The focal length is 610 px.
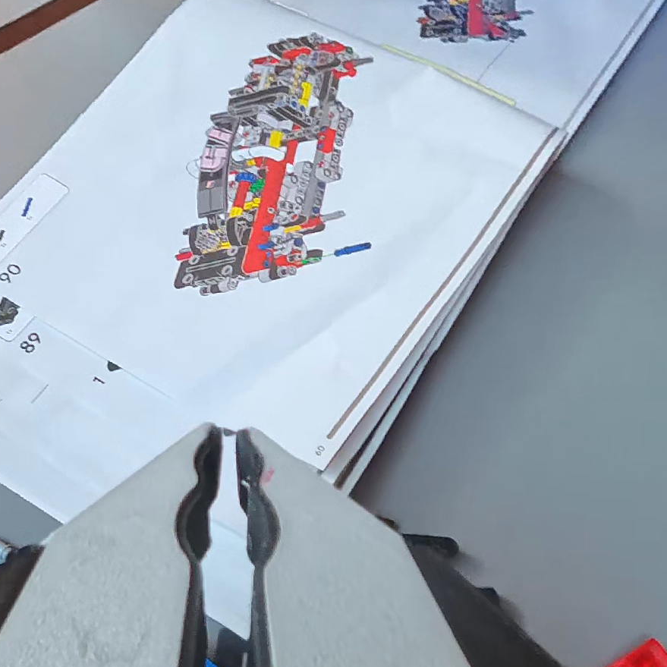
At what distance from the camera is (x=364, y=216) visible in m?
0.29

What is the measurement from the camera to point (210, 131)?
0.31 m

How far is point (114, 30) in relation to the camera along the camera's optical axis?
391mm

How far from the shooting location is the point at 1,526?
7.74 inches

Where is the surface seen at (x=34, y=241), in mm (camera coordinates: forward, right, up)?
(268, -132, 40)

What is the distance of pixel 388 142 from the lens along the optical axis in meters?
0.32

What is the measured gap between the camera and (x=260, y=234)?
28.4 cm

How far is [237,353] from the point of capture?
0.25 metres

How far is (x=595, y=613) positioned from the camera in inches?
8.54

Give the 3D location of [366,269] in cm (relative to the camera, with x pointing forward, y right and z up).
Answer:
(27.3, 1.1, 2.3)

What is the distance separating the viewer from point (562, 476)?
25.1cm
